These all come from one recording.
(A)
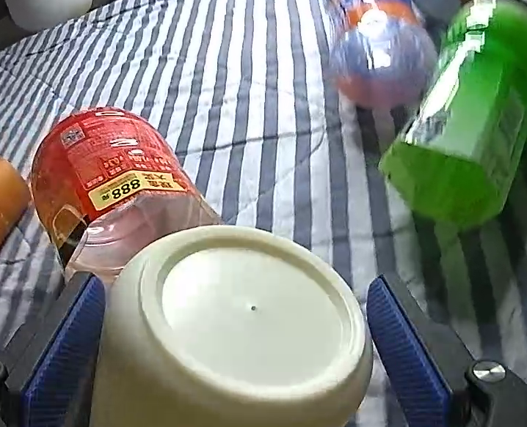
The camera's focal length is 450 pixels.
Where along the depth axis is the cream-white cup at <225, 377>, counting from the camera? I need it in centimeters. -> Around 9.1 centimetres.
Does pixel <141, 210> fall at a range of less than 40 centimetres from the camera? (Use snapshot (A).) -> Yes.
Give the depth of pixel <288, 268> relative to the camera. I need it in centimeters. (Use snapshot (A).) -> Around 12.4 centimetres.
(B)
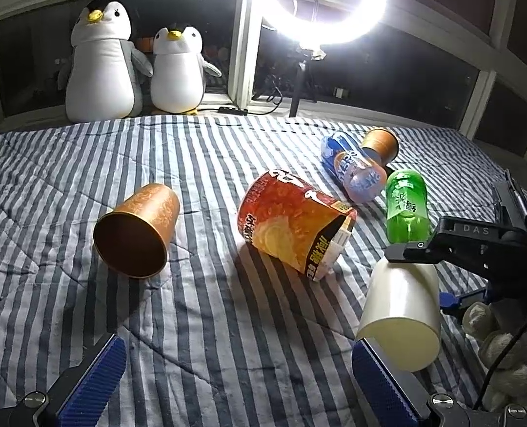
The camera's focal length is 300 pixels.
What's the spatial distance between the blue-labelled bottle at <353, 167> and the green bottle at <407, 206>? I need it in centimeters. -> Around 10.1 centimetres.
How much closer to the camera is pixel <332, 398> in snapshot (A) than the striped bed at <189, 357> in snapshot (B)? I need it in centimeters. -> 11.3 centimetres.
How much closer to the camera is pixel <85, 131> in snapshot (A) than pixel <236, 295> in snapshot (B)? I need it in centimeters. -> 5.7 centimetres.
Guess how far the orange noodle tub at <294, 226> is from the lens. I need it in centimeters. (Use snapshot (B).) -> Around 26.7 centimetres.
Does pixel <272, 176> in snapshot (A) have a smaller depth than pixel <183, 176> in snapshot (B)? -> Yes.
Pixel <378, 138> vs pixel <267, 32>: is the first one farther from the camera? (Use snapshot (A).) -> No.
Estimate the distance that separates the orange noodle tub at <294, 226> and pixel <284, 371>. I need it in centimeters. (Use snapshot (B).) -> Around 12.5 centimetres.
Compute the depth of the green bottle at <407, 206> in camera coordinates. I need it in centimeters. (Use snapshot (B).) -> Around 35.3 centimetres.
